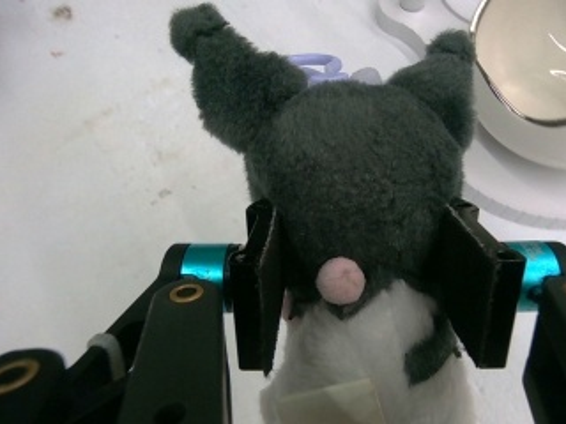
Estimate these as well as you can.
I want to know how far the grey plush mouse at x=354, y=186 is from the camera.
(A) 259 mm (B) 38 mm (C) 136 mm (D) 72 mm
(D)
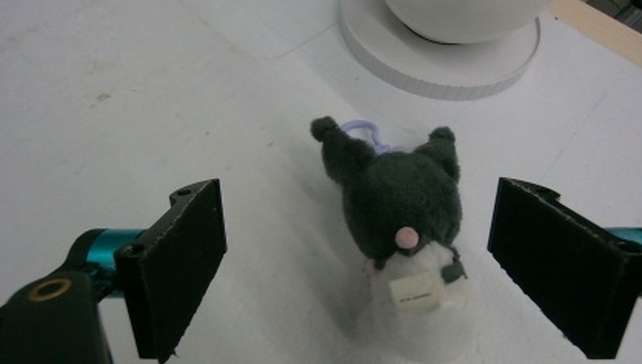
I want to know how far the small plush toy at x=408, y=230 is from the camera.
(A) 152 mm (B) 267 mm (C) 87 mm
(A)
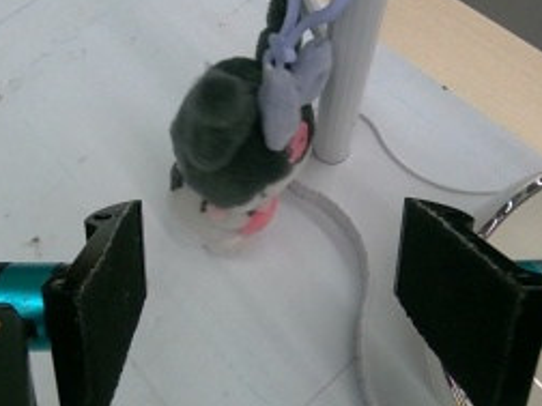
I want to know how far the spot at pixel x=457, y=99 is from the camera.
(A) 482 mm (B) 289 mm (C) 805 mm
(B)
